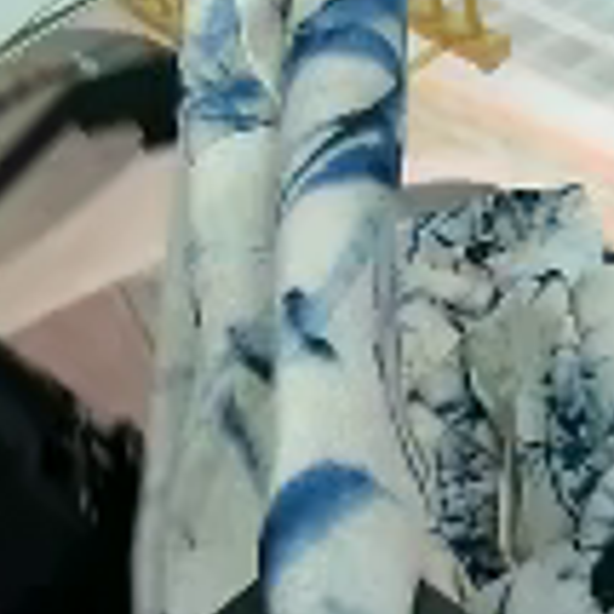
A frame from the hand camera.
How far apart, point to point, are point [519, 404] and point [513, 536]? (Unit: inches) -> About 2.2 in, straight-line.
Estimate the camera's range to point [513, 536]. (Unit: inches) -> That's 19.8 in.
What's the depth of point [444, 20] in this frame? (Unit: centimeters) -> Looks like 85.0 cm.
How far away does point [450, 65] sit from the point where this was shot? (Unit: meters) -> It's roughly 0.821 m from the lens.
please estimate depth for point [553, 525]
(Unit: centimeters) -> About 47.9 cm.
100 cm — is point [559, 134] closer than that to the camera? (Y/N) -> Y.
